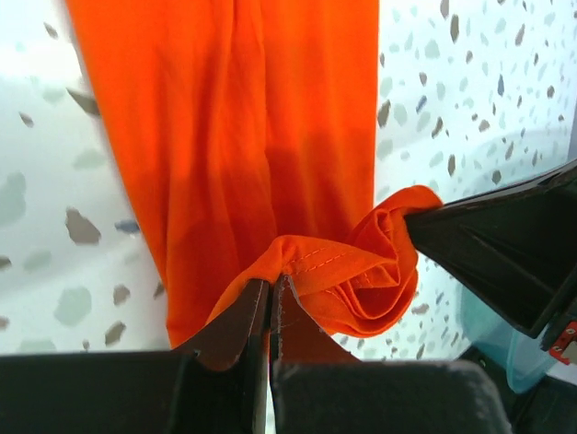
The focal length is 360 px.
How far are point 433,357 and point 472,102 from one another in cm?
36.6

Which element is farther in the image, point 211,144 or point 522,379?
point 522,379

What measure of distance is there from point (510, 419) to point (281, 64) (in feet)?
1.53

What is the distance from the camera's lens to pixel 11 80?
14.6 cm

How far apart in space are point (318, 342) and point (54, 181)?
0.15 m

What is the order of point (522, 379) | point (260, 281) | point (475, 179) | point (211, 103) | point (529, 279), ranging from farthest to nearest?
point (522, 379) > point (475, 179) > point (211, 103) > point (529, 279) > point (260, 281)

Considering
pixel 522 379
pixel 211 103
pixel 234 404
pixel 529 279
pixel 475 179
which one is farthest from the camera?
pixel 522 379

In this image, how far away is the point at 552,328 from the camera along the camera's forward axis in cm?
13.7

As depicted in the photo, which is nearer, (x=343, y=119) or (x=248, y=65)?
(x=248, y=65)

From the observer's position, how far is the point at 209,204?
197 mm

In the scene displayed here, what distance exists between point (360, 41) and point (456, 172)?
7.17 inches

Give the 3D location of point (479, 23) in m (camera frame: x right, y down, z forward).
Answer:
(0.170, -0.172, 0.315)

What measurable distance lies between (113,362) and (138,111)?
0.530 ft

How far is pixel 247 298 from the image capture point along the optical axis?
11.0 centimetres

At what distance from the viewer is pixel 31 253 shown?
0.17 m

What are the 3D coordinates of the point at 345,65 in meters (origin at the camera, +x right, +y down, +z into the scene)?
(0.037, -0.098, 0.233)

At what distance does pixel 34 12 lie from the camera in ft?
0.47

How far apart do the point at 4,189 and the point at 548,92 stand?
533mm

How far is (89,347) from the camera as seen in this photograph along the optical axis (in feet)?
0.62

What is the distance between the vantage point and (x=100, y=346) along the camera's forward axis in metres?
0.19

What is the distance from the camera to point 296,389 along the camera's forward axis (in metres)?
0.03

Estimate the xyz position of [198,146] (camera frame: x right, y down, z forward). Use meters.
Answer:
(-0.047, -0.037, 0.189)

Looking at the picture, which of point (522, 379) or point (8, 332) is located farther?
point (522, 379)
